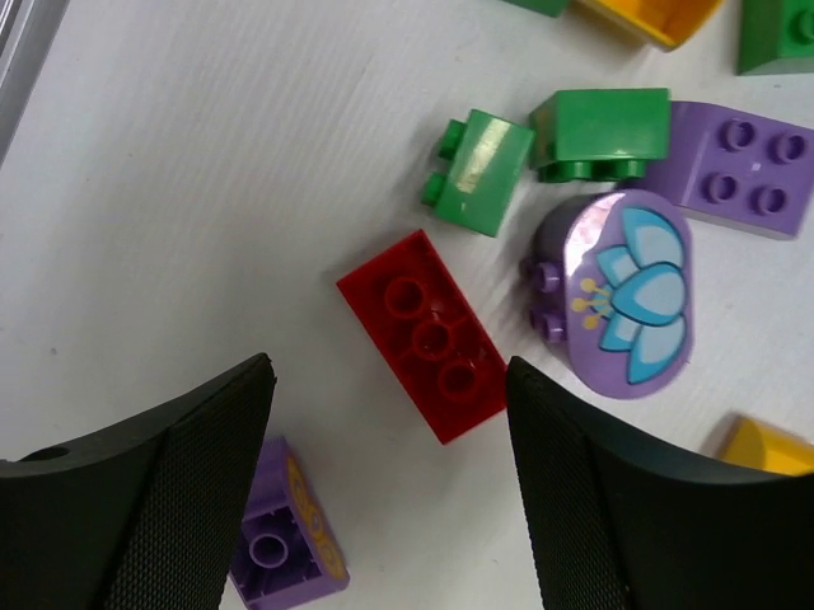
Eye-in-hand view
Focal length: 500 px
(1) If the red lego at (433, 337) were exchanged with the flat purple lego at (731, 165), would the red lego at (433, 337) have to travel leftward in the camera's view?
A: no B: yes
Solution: A
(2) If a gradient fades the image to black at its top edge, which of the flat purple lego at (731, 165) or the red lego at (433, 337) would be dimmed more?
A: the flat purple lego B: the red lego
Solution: A
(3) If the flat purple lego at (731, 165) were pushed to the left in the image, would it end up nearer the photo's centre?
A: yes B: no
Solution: A
